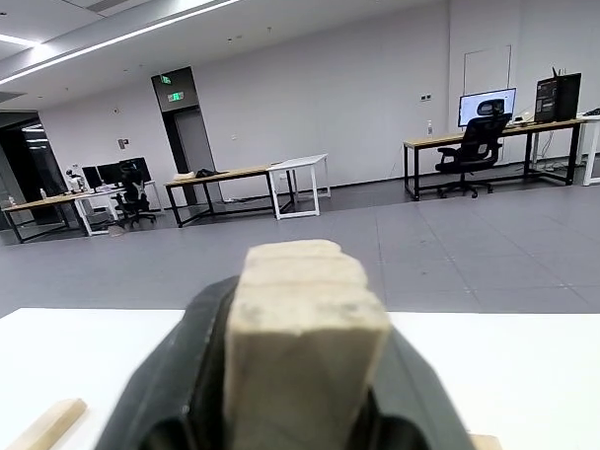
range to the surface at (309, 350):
57 millimetres.
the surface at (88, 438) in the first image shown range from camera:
292 millimetres.
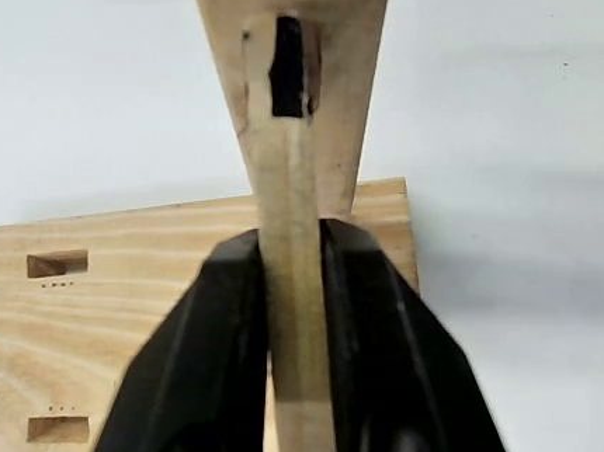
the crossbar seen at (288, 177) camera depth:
75 millimetres.
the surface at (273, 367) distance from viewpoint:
79 millimetres.
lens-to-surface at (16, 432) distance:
190 millimetres.
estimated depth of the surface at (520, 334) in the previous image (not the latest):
332 millimetres.
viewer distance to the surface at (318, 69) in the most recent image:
77 millimetres.
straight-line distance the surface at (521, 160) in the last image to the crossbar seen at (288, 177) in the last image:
183 millimetres.
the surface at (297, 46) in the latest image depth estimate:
72 millimetres.
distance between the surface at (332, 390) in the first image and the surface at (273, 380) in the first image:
12 millimetres.
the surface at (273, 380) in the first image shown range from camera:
57 millimetres.
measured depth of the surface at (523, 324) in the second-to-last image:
347 millimetres.
